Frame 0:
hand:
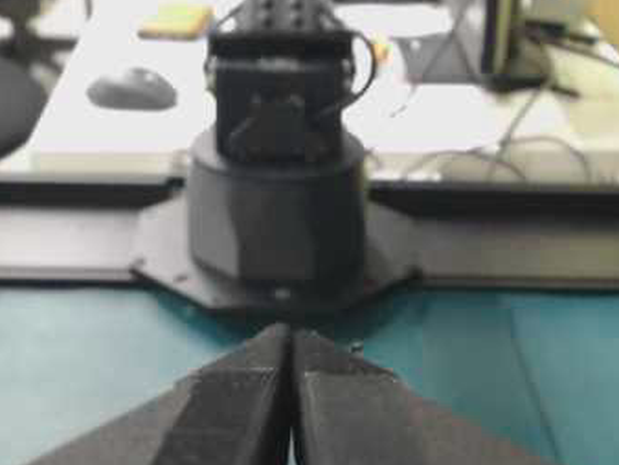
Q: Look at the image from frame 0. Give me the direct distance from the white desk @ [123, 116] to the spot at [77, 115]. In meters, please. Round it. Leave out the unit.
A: 0.05
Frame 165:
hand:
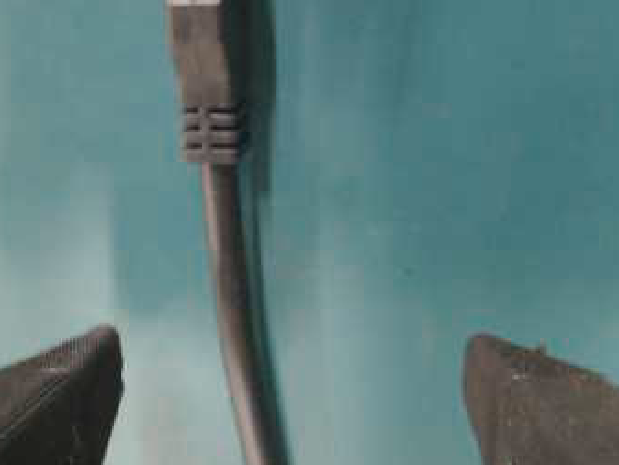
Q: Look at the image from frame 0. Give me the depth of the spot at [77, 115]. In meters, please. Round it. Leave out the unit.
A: 1.24
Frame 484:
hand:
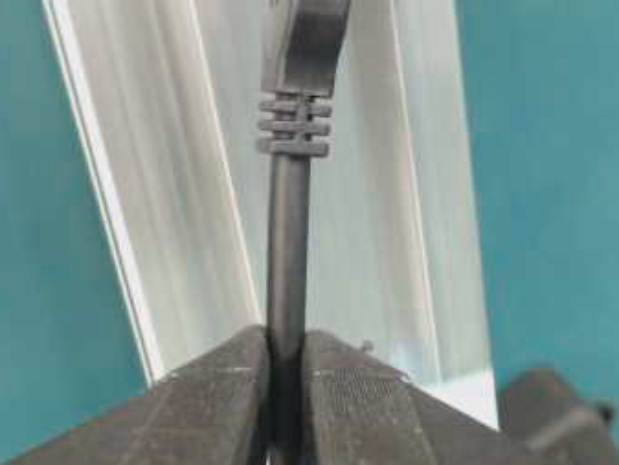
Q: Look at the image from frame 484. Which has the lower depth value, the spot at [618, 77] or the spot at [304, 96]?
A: spot at [304, 96]
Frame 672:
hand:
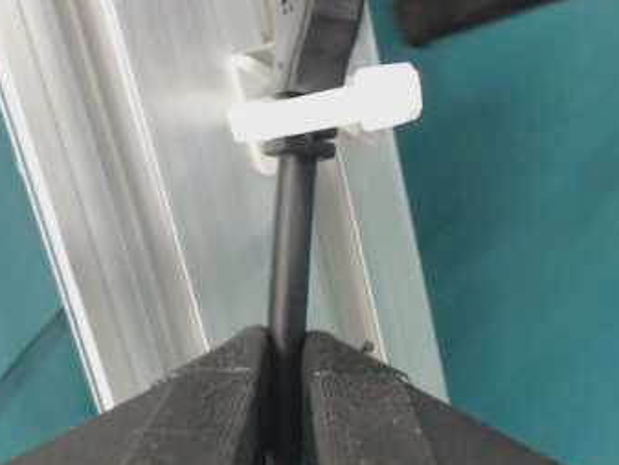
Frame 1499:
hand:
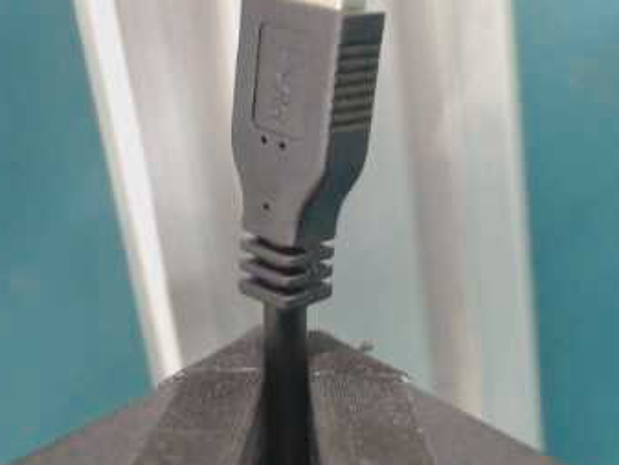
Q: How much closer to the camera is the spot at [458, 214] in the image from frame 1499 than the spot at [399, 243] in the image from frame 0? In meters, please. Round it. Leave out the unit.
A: 0.63
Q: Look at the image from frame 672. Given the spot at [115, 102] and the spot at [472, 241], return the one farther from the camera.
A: spot at [472, 241]
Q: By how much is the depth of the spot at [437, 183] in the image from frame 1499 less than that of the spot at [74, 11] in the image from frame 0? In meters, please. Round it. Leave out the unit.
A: 2.57
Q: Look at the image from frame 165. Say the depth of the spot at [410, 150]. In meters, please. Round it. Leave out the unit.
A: 0.17
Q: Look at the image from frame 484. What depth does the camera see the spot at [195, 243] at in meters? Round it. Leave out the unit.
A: 0.19
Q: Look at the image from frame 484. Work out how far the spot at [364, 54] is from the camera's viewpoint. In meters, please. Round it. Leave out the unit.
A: 0.18
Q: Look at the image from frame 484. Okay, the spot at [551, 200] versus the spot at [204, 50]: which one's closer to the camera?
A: spot at [204, 50]
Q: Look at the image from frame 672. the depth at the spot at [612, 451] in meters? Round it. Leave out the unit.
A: 0.27
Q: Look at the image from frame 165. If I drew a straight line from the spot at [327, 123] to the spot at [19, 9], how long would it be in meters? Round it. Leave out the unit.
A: 0.04
